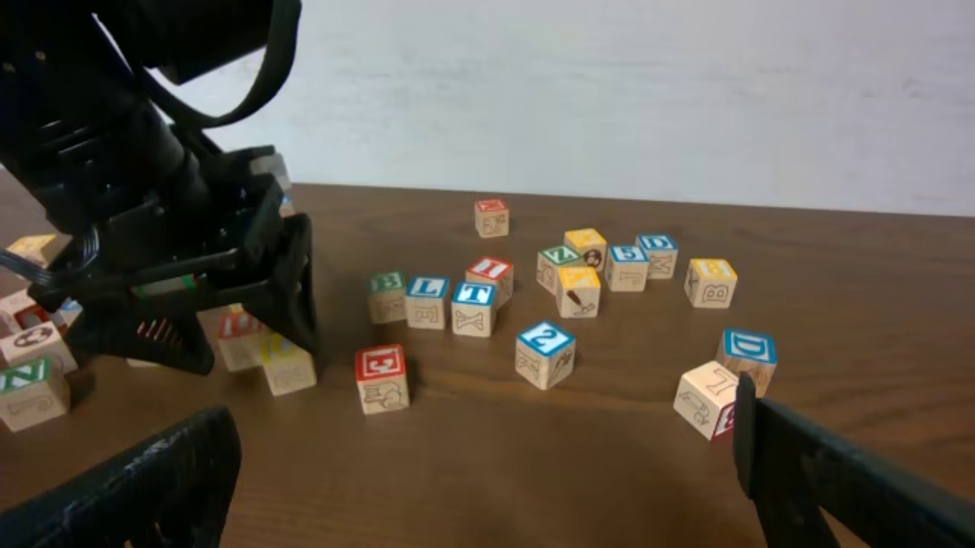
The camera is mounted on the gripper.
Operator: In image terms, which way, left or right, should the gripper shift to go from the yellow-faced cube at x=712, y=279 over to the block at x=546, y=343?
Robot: left
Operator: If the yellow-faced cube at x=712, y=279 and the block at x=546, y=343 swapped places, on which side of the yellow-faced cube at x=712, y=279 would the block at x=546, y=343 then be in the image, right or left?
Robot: right
